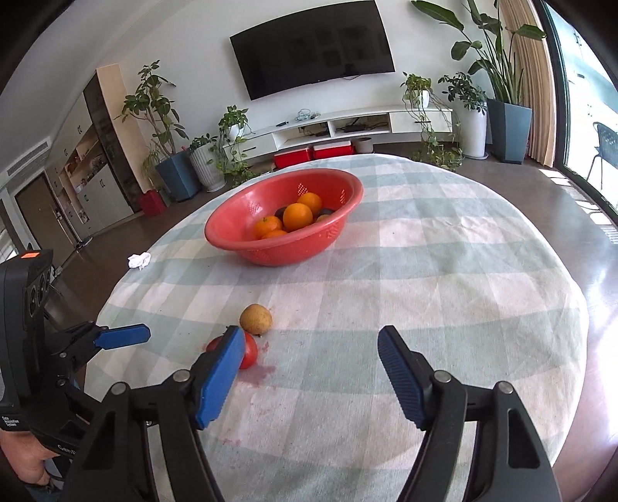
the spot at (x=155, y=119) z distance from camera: 6.0 ft
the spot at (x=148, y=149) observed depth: 7.2 ft
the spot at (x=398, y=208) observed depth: 1.0 ft
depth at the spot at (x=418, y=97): 4.1 ft
